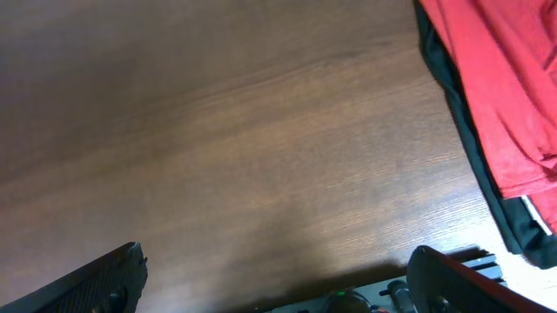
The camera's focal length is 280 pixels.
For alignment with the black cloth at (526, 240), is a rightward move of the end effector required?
Yes.
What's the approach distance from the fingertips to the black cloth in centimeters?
20.7 centimeters.
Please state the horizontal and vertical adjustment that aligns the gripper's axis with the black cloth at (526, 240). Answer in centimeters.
31.5 centimeters right, 17.3 centimeters down.
